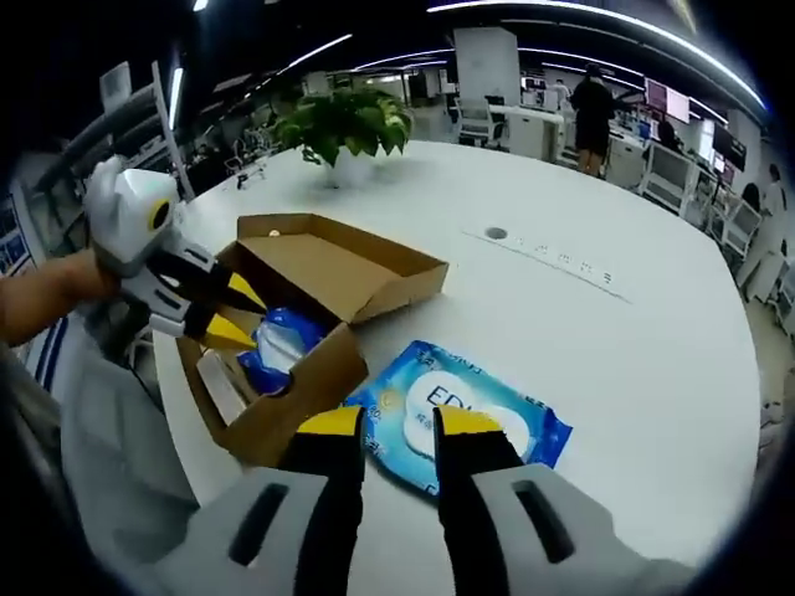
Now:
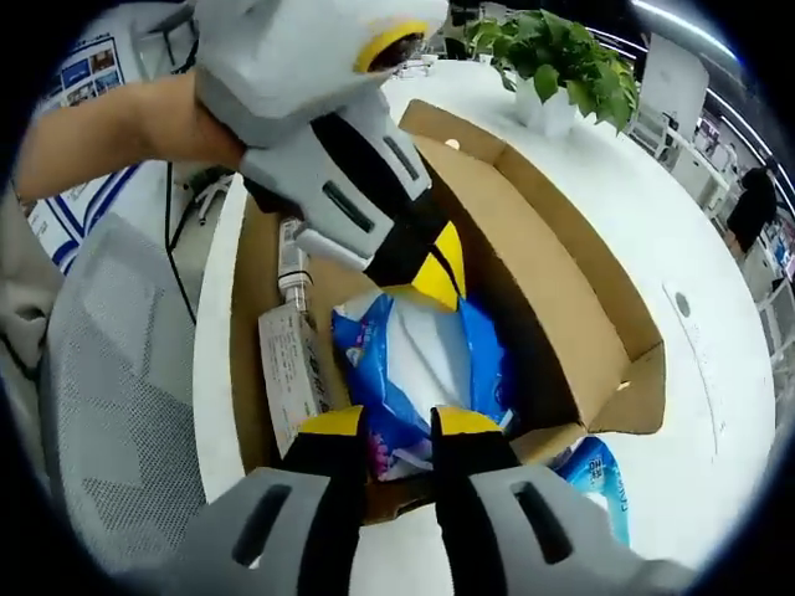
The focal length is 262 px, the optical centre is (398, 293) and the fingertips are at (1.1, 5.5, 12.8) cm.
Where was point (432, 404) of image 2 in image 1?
[289, 366]
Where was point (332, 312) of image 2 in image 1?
[237, 357]
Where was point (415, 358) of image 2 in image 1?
[276, 351]
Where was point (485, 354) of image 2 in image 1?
[305, 330]
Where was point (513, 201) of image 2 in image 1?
[325, 249]
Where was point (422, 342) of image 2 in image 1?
[278, 342]
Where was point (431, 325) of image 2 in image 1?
[278, 331]
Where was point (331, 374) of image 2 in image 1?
[247, 388]
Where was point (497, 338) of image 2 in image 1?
[307, 319]
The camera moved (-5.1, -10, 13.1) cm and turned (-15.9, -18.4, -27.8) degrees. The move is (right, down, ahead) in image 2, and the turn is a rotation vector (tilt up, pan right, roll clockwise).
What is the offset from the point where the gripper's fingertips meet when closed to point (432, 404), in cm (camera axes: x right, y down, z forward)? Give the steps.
Match in image 1: (289, 366)
Lens distortion: small
With the camera's turn undone = (289, 366) rotated by (15.9, 18.4, 27.8) degrees = (375, 257)
Disparity in y = 257 − 404 = -147 px
Pixels from centre = 257 − 293 = -36 px
Depth = (focal length × move down − pixels from centre × move ahead) / disparity = (262 × (-10) − (-36) × 13.1) / (-147) = (-2620 − (-471.6)) / (-147) = -2148.4 / (-147) = 14.6 cm
Right of the camera ≈ 2.0 cm
Down from the camera ≈ 6.7 cm
Offset = (right, down, depth) − fingertips = (2.0, 6.7, 14.6) − (1.1, 5.5, 12.8) = (0.9, 1.2, 1.8) cm
Between the fingers? no
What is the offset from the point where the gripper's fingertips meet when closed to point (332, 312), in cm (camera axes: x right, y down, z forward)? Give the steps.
Match in image 1: (237, 357)
Lens distortion: large, but it has little effect on this depth
With the camera's turn undone = (237, 357) rotated by (15.9, 18.4, 27.8) degrees = (341, 228)
Disparity in y = 228 − 312 = -84 px
Pixels from centre = 228 − 293 = -65 px
Depth = (focal length × move down − pixels from centre × move ahead) / disparity = (262 × (-10) − (-65) × 13.1) / (-84) = (-2620 − (-851.5)) / (-84) = -1768.5 / (-84) = 21.1 cm
Right of the camera ≈ -5.5 cm
Down from the camera ≈ 1.6 cm
Offset = (right, down, depth) − fingertips = (-5.5, 1.6, 21.1) − (1.1, 5.5, 12.8) = (-6.6, -3.9, 8.3) cm
Between the fingers? no
